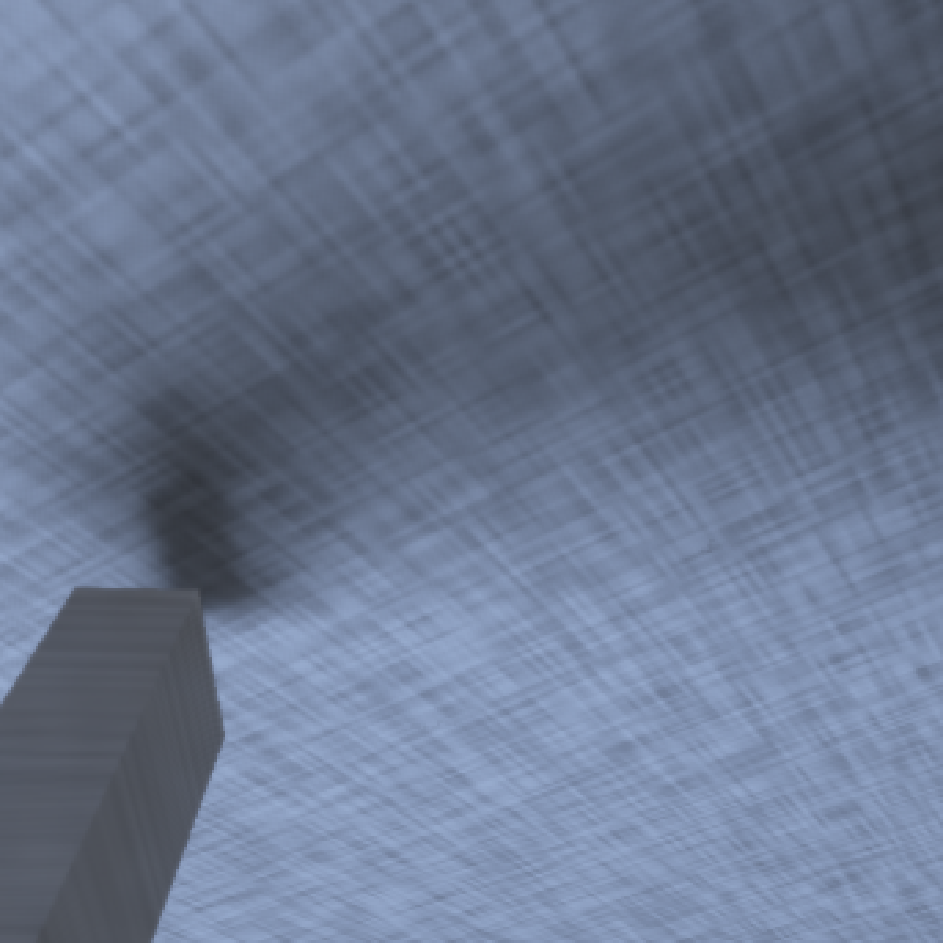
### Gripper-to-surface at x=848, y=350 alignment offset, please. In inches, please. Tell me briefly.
Correction is 1.0 in right and 1.4 in up.

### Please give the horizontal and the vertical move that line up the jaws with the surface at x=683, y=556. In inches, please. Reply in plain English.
Needs 0.4 in right and 0.1 in up to point at the surface at x=683, y=556.

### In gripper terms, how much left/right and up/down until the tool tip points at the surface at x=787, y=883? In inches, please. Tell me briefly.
The offset is 1.7 in right and 4.0 in down.

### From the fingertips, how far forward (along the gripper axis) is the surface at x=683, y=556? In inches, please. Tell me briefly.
Around 0.7 in to go.

